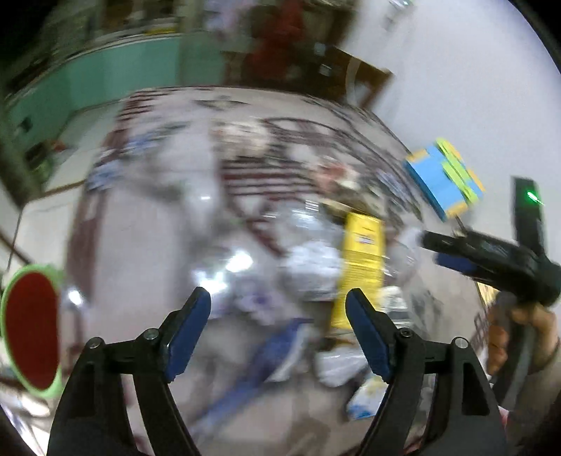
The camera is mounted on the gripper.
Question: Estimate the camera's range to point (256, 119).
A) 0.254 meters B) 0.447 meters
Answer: B) 0.447 meters

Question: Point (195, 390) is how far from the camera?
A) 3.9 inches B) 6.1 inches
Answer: B) 6.1 inches

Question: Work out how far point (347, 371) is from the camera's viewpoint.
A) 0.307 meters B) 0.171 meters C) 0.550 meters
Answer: B) 0.171 meters

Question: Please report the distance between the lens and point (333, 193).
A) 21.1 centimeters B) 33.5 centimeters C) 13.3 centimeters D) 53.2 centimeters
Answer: B) 33.5 centimeters

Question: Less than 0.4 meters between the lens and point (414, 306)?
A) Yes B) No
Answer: A) Yes

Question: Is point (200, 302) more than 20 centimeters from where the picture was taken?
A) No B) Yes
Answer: A) No

